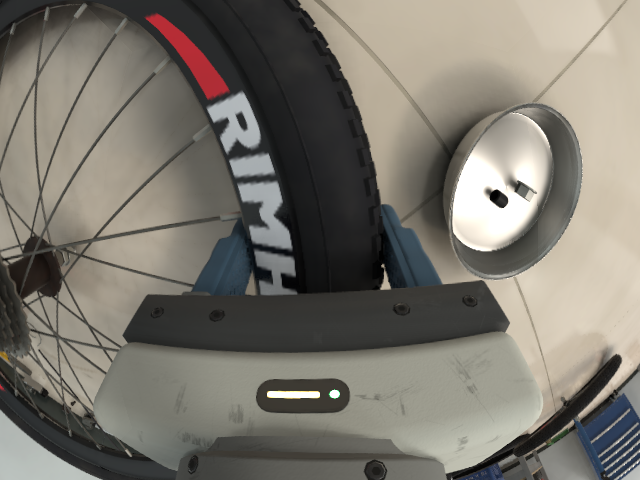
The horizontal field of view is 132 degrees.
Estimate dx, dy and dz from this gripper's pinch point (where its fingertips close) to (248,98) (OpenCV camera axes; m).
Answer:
(-0.028, -0.049, -0.060)

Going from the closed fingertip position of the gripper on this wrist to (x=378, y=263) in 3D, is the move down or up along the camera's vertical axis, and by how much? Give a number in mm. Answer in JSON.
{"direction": "down", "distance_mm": 21}

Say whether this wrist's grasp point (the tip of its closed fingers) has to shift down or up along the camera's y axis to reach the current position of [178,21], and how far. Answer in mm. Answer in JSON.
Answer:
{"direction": "up", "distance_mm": 92}

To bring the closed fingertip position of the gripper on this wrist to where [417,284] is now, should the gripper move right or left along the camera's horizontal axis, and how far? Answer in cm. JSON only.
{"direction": "right", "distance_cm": 3.7}

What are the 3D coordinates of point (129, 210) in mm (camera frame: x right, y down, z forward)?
(-157, -24, 192)

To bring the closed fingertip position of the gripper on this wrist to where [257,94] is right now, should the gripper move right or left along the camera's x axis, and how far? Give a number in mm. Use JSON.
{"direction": "left", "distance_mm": 24}

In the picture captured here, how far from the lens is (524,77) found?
15.9 centimetres

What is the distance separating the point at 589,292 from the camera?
12.51 inches

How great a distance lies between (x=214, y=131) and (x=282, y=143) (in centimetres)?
3.5

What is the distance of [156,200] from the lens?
0.625 feet

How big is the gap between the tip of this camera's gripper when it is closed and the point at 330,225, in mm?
52

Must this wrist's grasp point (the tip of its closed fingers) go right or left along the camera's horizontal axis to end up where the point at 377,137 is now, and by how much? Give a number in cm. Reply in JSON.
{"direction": "right", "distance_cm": 4.2}

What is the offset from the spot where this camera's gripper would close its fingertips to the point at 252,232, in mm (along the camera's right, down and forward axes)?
(-29, 7, -37)

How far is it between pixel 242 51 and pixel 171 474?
1.089 ft

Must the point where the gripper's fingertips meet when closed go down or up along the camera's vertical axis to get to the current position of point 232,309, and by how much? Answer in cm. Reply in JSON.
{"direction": "down", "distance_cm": 3.0}

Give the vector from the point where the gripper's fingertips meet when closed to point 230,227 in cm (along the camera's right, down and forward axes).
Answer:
(-6.7, 0.1, 4.5)

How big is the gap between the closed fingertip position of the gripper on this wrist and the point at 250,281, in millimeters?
104

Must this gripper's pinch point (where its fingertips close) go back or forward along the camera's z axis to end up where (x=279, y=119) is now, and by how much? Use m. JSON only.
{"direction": "back", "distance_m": 0.062}

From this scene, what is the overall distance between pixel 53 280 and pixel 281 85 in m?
0.236

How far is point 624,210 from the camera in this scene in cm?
23.8
